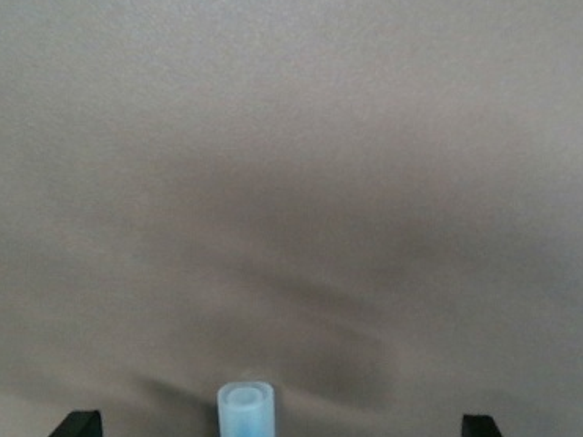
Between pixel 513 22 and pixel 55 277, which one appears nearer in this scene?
pixel 513 22

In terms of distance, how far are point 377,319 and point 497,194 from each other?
0.047 meters

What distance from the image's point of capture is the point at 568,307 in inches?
6.44

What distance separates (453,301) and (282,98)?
72mm

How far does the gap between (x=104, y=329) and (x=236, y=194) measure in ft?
0.179

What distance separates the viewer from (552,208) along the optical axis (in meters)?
0.157

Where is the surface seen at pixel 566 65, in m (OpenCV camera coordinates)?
(0.069, -0.039, 0.148)

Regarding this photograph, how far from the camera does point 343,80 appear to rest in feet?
0.500

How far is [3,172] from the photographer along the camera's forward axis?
0.164 metres

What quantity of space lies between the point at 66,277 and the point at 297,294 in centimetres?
6.3

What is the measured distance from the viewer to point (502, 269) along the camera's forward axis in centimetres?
16.2

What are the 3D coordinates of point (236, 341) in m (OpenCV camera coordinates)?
(-0.015, 0.034, 0.172)

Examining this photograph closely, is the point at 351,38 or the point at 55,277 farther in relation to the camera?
the point at 55,277

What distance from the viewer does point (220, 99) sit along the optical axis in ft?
0.511

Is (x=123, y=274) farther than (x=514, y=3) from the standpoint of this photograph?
Yes

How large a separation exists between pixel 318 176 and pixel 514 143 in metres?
0.052

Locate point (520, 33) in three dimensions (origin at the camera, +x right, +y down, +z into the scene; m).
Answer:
(0.057, -0.046, 0.147)

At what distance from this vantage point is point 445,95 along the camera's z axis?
15.2 cm

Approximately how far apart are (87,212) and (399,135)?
0.085m

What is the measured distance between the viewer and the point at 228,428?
0.172 m

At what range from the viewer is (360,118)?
15.4 centimetres
